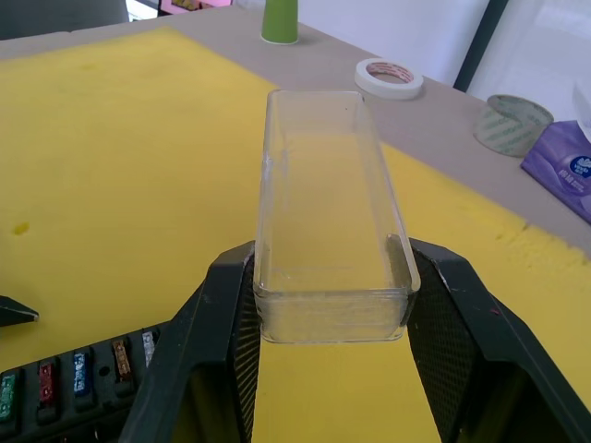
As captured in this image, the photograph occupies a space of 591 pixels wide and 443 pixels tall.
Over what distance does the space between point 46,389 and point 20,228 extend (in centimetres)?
15.1

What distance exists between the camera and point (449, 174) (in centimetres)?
40.5

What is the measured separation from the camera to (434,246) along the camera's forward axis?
0.084 metres

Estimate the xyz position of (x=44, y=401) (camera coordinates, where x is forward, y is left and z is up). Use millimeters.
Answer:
(157, 108, -79)

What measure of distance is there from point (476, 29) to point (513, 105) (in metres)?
0.567

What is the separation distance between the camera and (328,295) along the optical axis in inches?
2.90

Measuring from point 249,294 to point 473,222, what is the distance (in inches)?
12.13

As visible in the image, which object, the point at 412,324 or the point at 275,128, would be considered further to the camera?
the point at 275,128

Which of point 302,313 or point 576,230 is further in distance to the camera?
point 576,230

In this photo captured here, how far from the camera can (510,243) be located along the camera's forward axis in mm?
315

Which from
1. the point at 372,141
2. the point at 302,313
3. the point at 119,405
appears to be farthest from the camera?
the point at 119,405

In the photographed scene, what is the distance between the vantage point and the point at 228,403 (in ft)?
0.197

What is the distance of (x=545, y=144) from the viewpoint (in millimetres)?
401

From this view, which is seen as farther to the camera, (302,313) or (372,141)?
(372,141)

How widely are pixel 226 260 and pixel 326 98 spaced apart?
0.273ft

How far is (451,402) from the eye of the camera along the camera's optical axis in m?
0.066

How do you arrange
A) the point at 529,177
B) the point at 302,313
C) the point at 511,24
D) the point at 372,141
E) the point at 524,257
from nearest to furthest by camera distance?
the point at 302,313
the point at 372,141
the point at 524,257
the point at 529,177
the point at 511,24

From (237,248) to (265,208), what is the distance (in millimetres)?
15

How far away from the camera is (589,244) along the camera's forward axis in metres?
0.346

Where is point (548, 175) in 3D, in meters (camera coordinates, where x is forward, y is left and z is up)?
(0.400, -0.285, 0.049)

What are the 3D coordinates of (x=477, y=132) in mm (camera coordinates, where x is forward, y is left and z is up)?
(471, -241, 115)

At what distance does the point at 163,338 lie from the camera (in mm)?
60

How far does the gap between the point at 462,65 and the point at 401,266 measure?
3.486ft
